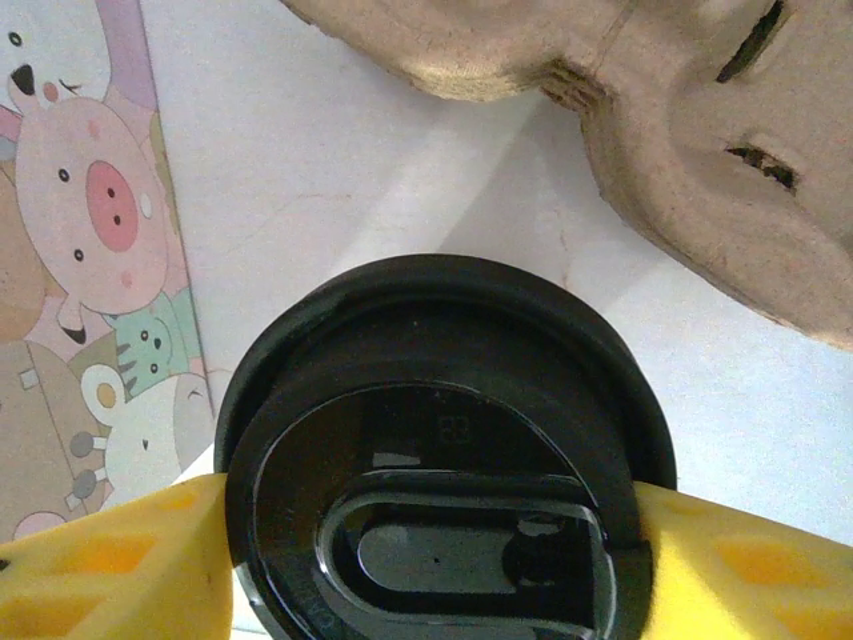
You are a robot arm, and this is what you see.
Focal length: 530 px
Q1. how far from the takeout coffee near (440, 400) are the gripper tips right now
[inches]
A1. 1.1 in

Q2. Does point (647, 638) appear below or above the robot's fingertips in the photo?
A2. below

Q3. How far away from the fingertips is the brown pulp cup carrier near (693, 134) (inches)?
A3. 4.5 in

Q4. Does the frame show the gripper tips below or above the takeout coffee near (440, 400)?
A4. below

